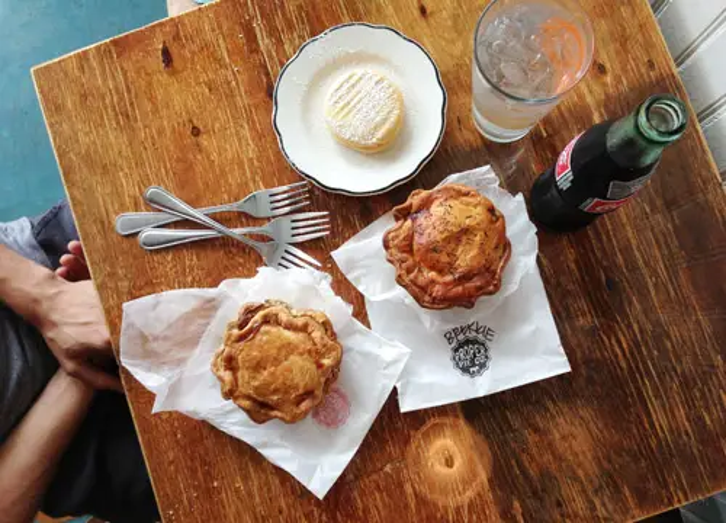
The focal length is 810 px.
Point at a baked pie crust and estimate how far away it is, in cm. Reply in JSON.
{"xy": [447, 246], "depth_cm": 72.7}
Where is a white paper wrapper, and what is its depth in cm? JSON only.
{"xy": [193, 387], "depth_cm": 76.4}
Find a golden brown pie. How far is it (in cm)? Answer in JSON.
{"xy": [278, 361], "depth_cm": 73.0}
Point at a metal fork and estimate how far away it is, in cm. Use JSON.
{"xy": [246, 205], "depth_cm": 79.7}
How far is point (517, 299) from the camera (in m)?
0.766
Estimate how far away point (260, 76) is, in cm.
81.7
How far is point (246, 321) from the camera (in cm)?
74.7
